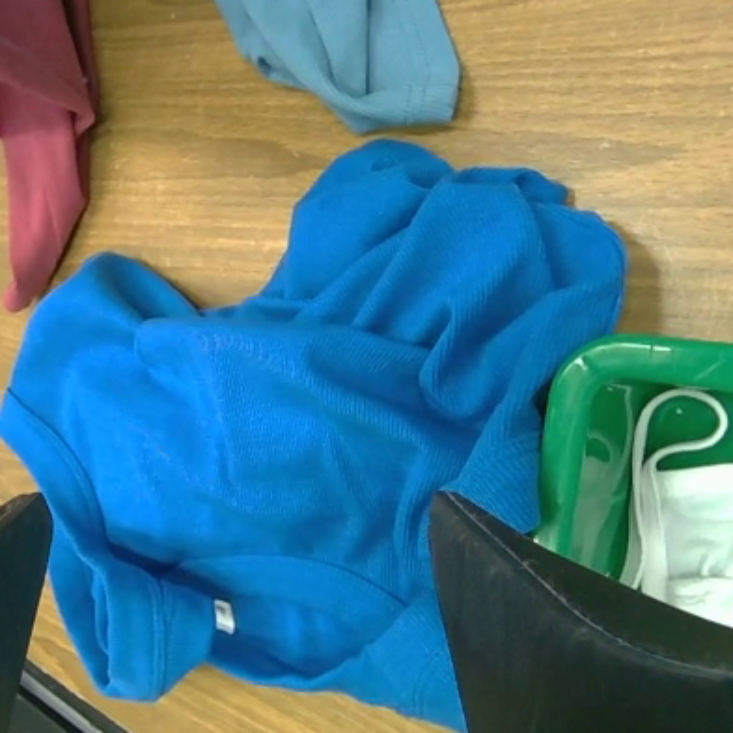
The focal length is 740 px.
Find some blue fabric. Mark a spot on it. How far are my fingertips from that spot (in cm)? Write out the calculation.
Where the fingertips would meet: pixel (236, 509), depth: about 14.9 cm
Blue fabric: pixel (250, 454), depth: about 29.4 cm
Forward = object depth - fingertip depth = 29.4 - 14.9 = 14.5 cm
Right of the fingertips: about 0.0 cm
Down from the fingertips: about -0.3 cm
Straight-line distance = sqrt(forward^2 + right^2 + down^2) = sqrt(14.5^2 + 0.0^2 + (-0.3)^2) = 14.5 cm
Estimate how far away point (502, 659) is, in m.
0.102
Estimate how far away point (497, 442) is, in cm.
20.5
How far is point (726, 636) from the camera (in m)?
0.075
